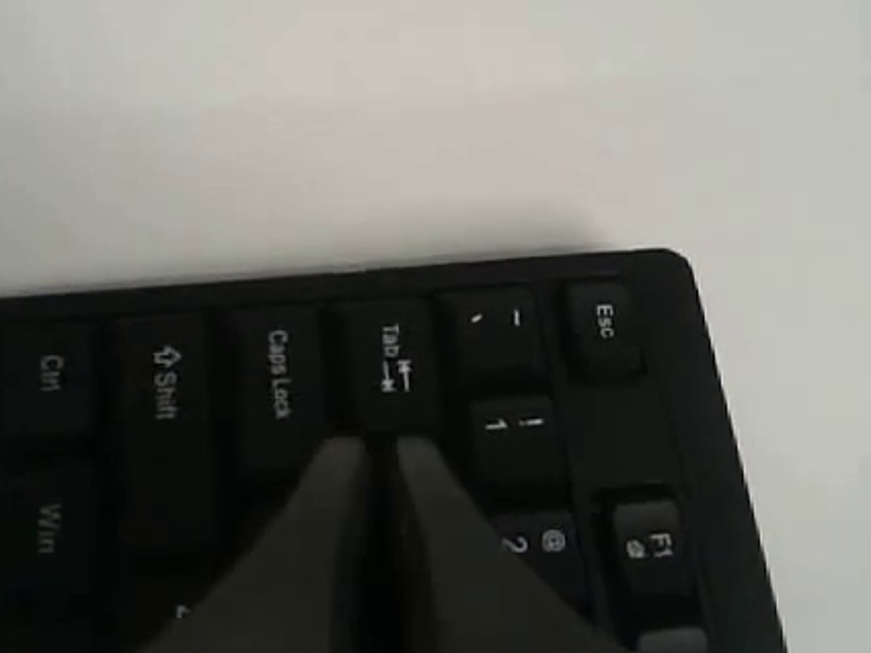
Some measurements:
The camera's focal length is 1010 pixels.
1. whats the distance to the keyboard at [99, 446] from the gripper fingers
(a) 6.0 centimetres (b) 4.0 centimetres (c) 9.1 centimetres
a
